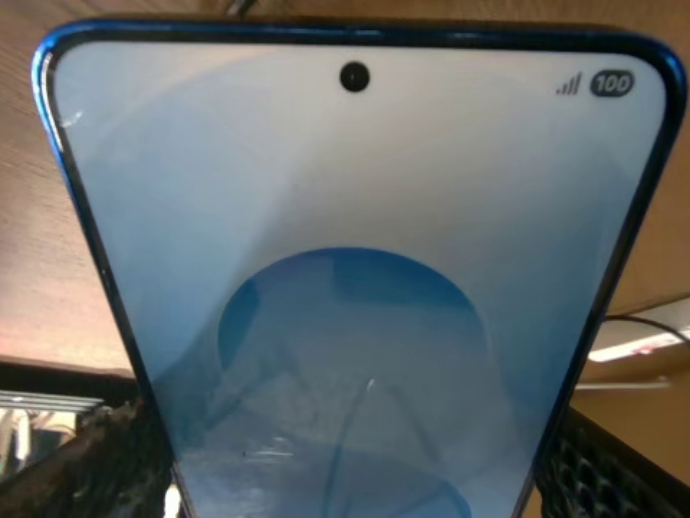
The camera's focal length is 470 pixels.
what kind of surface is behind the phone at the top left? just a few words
a brown wood-look surface
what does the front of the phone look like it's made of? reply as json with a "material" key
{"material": "glass"}
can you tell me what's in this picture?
a close-up of a smartphone with a blue edge, its screen lit up with a pale blue wallpaper and a darker blue rounded shape, with brown wood-look surfaces behind it.
What move do the gripper fingers need, in their own frame, to reach the phone at (355, 216)? (Unit: centimeters) Round it.
left by 0; up by 5; back by 1
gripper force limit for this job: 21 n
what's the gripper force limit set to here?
the gripper force limit is 21 n.
